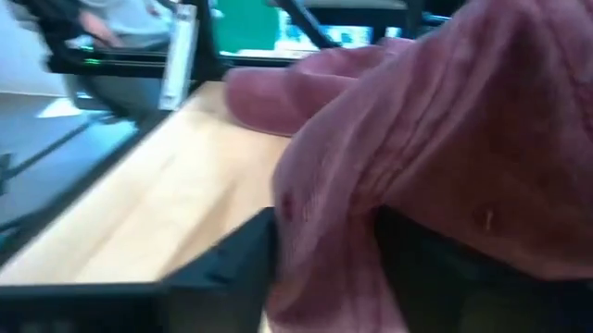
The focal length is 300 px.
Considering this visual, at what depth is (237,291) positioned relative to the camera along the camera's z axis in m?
0.061

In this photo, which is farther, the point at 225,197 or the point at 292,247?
the point at 225,197

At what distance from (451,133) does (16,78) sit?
3321 millimetres

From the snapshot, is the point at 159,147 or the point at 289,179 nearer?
the point at 289,179

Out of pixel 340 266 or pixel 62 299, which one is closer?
pixel 62 299

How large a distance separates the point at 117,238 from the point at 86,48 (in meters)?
0.439

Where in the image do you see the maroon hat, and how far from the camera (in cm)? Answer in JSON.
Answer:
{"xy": [324, 231], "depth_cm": 9.6}

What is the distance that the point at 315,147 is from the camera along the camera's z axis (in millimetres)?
103

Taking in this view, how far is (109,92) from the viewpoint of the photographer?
44.41 inches

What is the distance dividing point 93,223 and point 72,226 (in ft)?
0.046

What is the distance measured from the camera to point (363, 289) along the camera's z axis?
101 millimetres

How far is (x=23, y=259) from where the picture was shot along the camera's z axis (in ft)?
0.657

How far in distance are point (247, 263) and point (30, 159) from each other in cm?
229.0

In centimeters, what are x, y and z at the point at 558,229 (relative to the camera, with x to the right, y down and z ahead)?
(8.4, 2.1, 9.7)

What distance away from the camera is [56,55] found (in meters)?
0.495

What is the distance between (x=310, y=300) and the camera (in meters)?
0.101

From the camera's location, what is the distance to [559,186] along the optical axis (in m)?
0.094

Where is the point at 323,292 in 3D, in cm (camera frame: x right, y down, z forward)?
(0.7, 4.3, 10.1)
